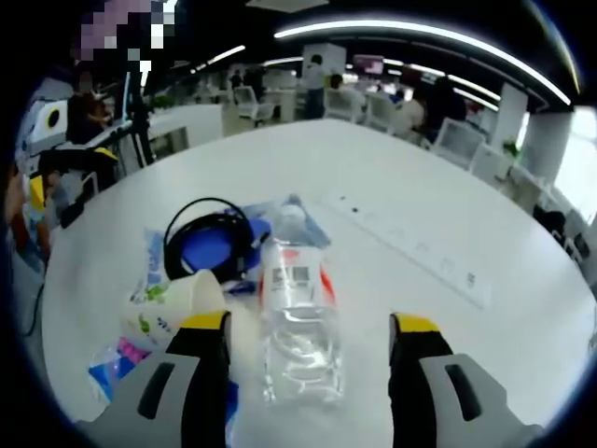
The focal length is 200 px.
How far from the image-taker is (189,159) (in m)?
0.43

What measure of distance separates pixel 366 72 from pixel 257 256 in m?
3.51

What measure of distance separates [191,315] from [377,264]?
0.612 feet

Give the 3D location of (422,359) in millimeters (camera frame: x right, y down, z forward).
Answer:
(48, 56, 59)

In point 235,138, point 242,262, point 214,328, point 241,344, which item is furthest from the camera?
point 235,138

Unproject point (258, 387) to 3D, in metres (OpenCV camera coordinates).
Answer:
(-0.037, 0.121, 0.110)

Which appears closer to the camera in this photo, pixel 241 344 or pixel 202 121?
pixel 241 344

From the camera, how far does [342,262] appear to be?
210mm

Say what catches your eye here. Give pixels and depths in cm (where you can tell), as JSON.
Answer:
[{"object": "white paper cup", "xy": [177, 303], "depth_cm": 9.6}, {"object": "white round table", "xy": [448, 215], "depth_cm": 29.6}, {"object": "clear crushed plastic water bottle", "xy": [297, 318]}, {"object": "black coiled cable", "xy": [207, 245]}]

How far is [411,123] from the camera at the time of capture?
1945 millimetres

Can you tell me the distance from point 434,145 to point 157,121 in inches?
101.84

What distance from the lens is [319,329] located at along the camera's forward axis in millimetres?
113

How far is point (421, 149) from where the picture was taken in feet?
2.00

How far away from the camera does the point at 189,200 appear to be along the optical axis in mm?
285

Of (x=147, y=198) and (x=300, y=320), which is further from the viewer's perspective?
(x=147, y=198)

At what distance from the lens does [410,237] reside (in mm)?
245

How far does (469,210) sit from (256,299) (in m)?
0.43

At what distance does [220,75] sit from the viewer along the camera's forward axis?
372.9cm
